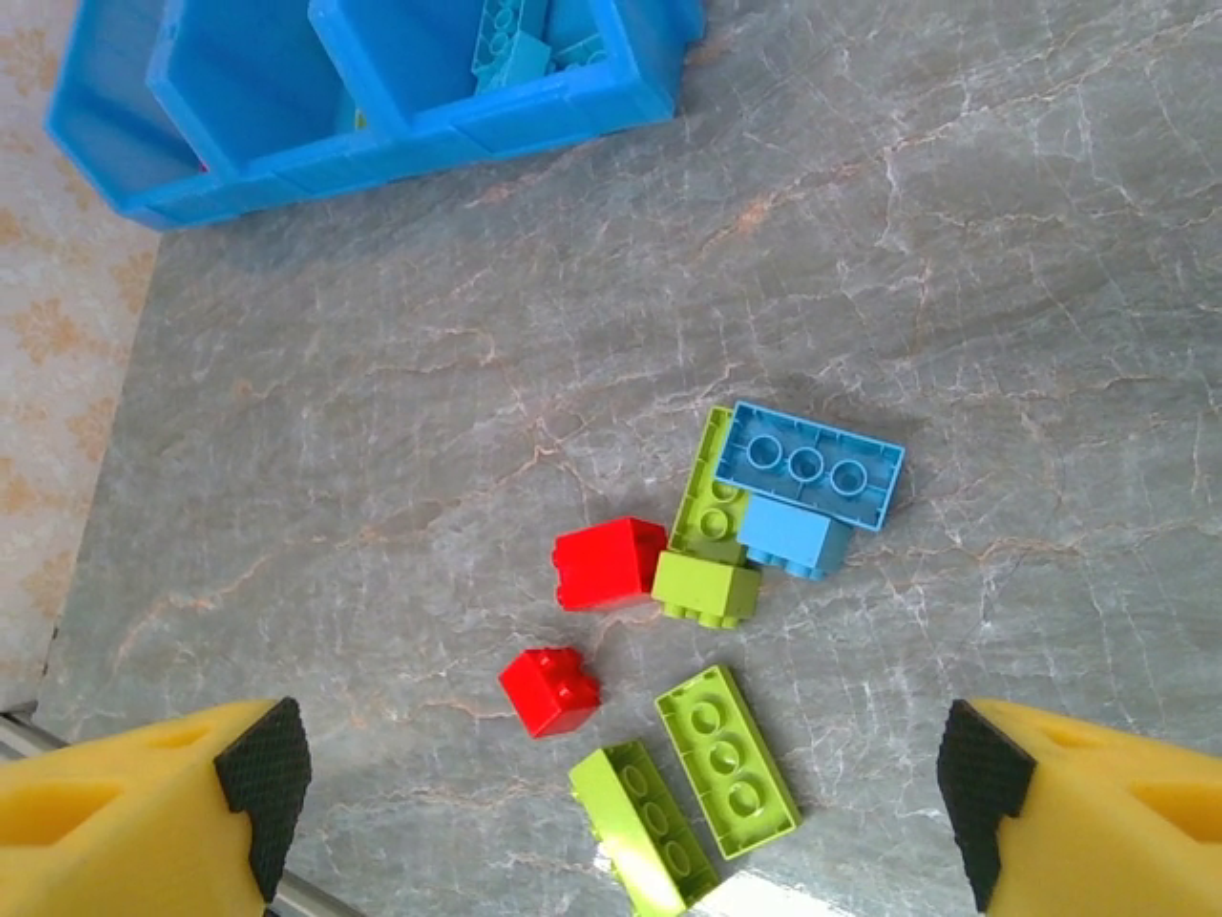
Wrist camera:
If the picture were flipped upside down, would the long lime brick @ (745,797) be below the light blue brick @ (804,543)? no
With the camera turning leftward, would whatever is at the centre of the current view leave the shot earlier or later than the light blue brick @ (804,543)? later
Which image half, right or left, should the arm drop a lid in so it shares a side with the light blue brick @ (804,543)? right
